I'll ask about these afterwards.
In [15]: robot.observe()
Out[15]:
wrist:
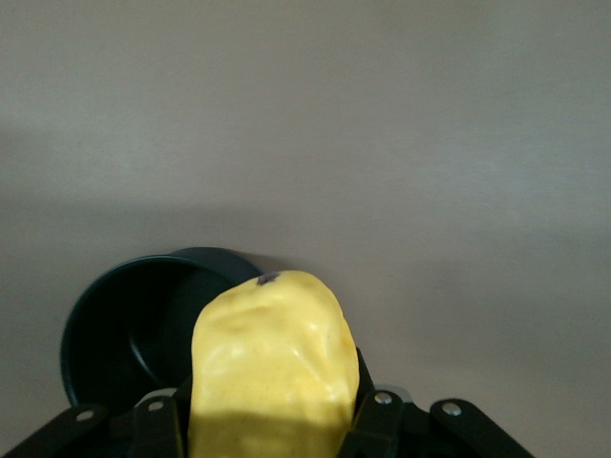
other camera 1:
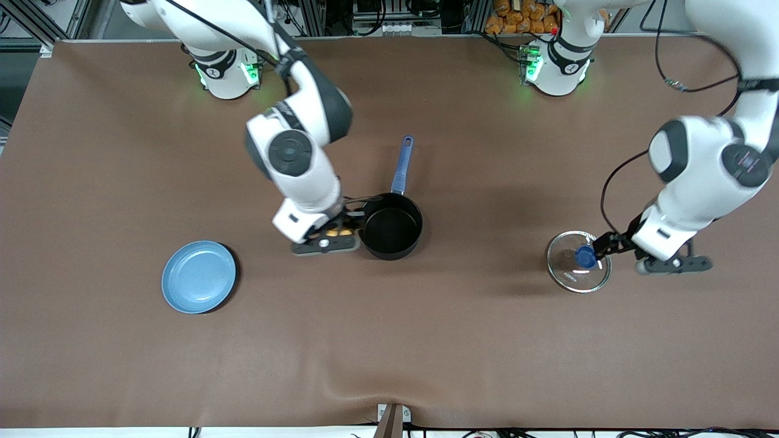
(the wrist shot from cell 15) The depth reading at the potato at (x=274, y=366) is 11.9cm.
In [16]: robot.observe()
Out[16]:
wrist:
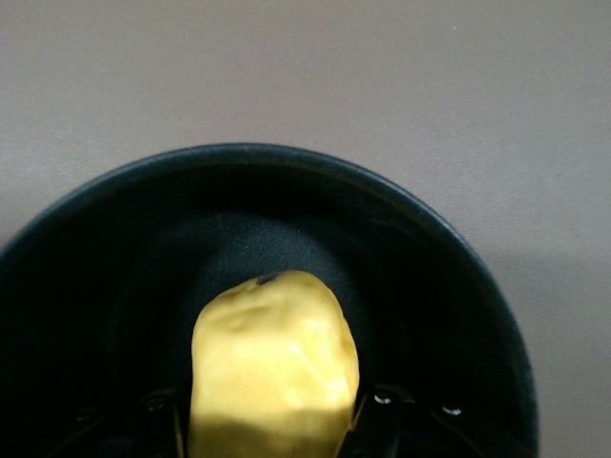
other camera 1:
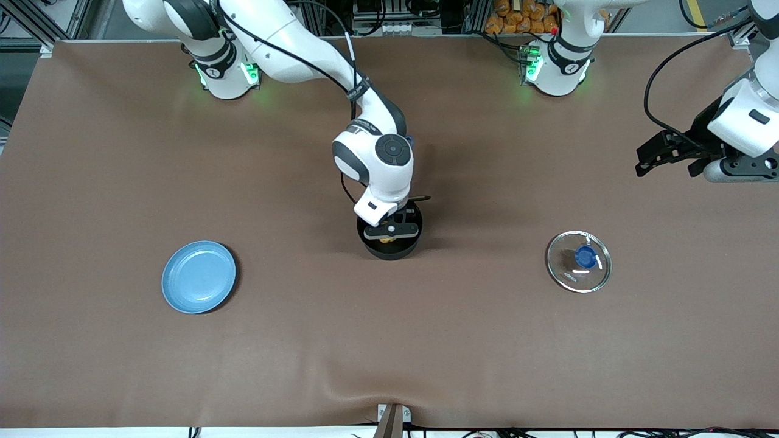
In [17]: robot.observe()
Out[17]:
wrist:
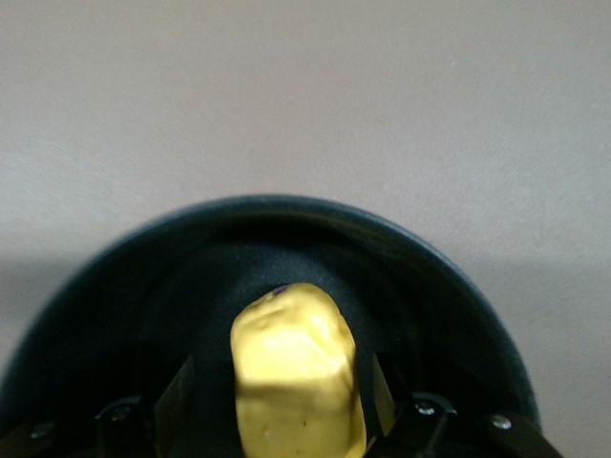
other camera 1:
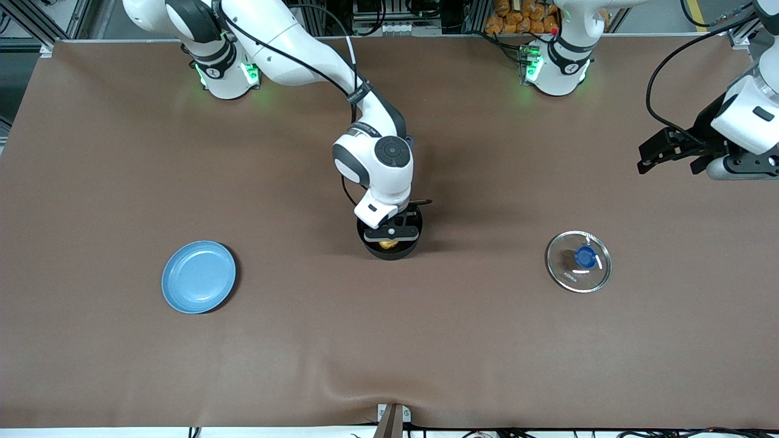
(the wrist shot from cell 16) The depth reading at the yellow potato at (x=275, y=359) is 10.4cm.
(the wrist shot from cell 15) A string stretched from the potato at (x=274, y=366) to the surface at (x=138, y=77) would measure 32.3cm.
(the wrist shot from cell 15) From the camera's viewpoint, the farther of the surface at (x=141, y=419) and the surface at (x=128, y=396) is the surface at (x=128, y=396).
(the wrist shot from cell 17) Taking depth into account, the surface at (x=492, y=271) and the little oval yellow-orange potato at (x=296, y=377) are 12.8cm apart.
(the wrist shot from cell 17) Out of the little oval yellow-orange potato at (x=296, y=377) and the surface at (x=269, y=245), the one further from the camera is the surface at (x=269, y=245).
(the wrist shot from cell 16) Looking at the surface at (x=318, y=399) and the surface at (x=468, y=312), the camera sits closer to the surface at (x=318, y=399).
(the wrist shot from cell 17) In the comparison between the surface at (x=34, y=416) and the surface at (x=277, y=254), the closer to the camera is the surface at (x=34, y=416).
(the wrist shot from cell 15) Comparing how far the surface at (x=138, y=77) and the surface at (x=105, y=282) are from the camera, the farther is the surface at (x=138, y=77).
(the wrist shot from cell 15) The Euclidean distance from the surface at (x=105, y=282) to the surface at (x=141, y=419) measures 19.5cm.
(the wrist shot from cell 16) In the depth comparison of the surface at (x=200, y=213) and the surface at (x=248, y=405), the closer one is the surface at (x=248, y=405).
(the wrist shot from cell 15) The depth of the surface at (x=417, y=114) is 32.6cm.
